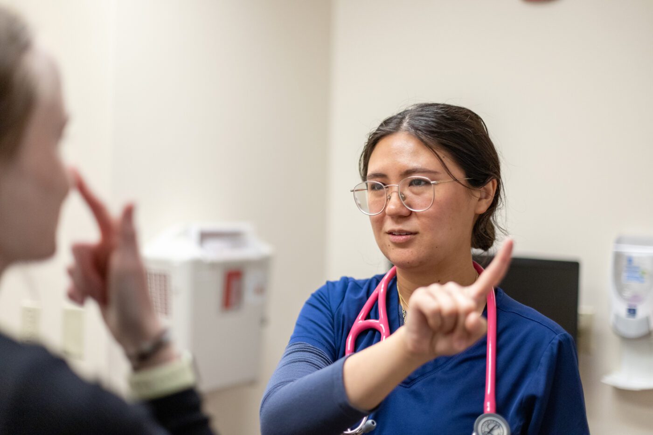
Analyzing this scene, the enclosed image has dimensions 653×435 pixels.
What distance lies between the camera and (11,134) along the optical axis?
45 cm

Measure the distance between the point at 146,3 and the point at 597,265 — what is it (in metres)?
1.69

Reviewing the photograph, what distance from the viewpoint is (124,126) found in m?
1.82

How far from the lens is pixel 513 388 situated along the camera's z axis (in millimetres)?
1013

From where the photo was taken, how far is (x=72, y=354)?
1.90 meters

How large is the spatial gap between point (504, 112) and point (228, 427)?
152 centimetres

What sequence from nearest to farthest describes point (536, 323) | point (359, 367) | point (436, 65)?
point (359, 367), point (536, 323), point (436, 65)

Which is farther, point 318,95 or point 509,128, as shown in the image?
point 318,95

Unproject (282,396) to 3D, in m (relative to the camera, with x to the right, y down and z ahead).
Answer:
(-0.07, 0.29, 0.94)

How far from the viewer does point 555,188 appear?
194 centimetres

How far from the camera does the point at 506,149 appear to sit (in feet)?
6.60

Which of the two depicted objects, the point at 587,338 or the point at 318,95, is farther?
the point at 318,95

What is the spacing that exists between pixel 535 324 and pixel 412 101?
1371mm

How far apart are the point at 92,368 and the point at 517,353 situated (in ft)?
4.44

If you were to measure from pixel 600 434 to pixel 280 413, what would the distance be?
4.46ft

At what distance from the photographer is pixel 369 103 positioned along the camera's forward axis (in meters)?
2.40

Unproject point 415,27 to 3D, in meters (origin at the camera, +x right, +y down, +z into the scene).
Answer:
(0.35, -0.75, 2.26)

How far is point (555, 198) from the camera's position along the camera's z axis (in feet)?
6.37

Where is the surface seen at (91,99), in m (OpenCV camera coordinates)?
(-0.75, -0.38, 1.83)

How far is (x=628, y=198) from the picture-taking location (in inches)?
71.4

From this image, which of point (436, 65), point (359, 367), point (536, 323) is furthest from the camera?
point (436, 65)

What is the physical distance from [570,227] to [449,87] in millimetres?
668

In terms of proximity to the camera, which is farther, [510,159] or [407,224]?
[510,159]
